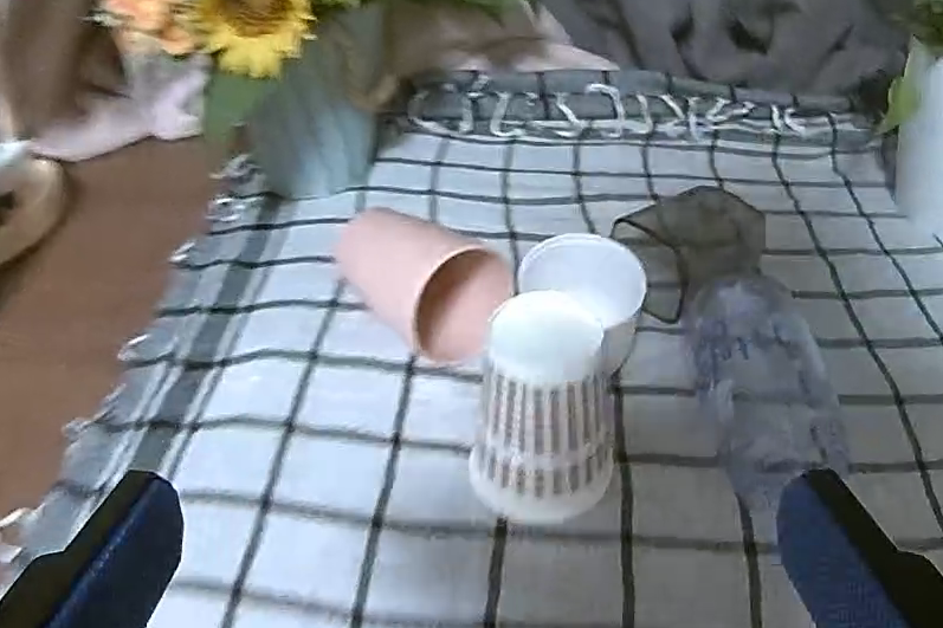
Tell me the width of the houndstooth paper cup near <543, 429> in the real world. approx. 2.3 inches
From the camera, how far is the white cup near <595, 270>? approx. 15.4 inches
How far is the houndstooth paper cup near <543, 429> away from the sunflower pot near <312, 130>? approx. 13.4 inches
